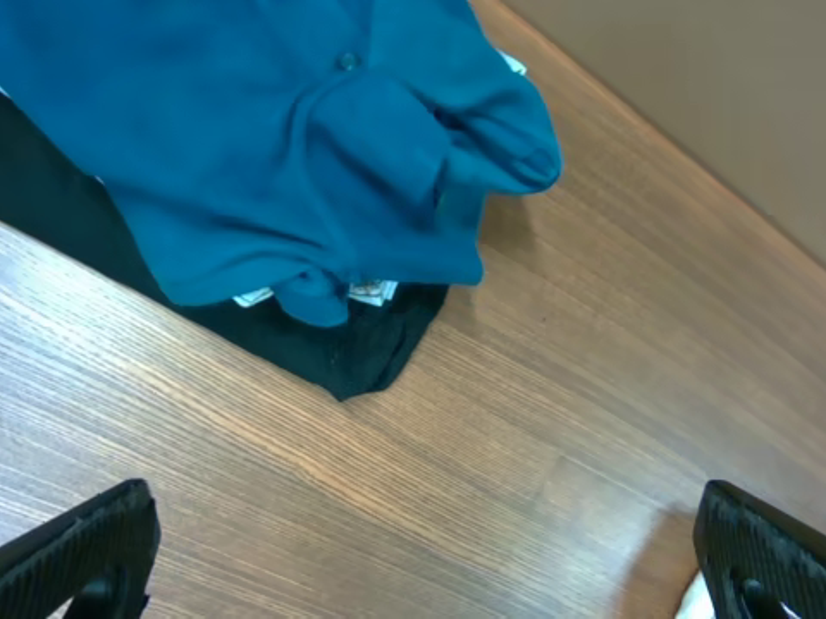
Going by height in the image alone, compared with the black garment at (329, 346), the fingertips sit lower.
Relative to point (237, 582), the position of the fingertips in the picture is higher.
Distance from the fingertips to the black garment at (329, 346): 24 centimetres.
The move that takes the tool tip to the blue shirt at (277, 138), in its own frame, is 7 centimetres to the left, 3 centimetres up and 19 centimetres forward.
